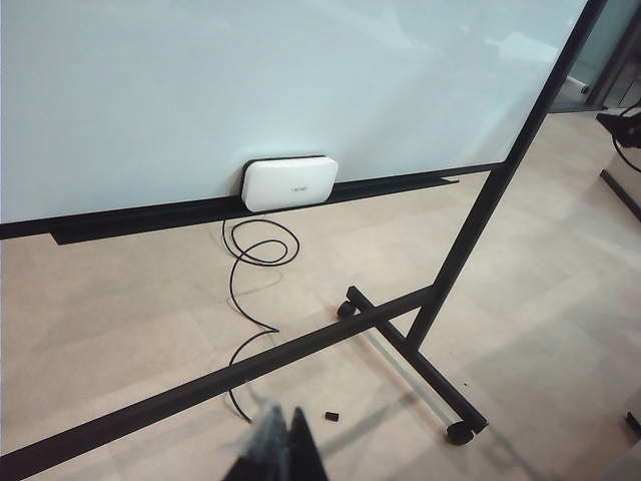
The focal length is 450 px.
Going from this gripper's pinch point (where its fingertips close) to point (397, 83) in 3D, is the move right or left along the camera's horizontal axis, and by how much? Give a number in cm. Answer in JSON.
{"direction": "right", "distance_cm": 9.8}

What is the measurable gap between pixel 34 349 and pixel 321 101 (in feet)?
3.225

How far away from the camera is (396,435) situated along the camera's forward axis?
3.708 feet

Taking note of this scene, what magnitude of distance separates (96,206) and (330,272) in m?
1.202

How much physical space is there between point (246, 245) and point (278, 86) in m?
1.175

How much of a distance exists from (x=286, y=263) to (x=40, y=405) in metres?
0.823

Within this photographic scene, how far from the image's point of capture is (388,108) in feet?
2.025

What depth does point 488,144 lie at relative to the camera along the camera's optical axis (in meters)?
0.838

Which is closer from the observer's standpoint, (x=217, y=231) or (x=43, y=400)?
(x=43, y=400)

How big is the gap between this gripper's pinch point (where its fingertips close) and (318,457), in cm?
104.8

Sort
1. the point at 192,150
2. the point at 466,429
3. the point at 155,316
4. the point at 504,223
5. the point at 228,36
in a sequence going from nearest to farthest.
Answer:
1. the point at 228,36
2. the point at 192,150
3. the point at 466,429
4. the point at 155,316
5. the point at 504,223

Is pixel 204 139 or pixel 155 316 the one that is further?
pixel 155 316

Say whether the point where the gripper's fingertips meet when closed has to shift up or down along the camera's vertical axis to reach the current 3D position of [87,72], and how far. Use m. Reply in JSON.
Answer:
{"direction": "up", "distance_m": 0.177}

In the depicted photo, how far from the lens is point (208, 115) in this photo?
463 mm

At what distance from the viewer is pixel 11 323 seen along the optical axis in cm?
113.4

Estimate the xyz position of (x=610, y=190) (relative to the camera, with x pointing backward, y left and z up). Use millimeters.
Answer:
(-3063, -1884, 341)

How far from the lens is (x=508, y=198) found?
8.314 feet

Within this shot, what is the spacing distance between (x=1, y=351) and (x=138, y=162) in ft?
2.988

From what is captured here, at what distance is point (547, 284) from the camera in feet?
6.195

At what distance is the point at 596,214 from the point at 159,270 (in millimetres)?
2417

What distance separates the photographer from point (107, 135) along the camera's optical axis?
0.415m

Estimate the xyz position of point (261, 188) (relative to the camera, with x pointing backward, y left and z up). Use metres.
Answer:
(-0.529, 0.078, 0.062)

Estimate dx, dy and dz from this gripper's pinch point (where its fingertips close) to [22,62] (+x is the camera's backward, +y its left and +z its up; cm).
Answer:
(-24.9, 22.3, 17.3)

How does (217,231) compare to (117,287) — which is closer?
(117,287)

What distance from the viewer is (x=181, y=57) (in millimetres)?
413

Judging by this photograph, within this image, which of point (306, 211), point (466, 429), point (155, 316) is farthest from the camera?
point (306, 211)

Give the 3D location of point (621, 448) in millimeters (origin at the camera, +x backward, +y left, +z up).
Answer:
(-1261, -811, -574)
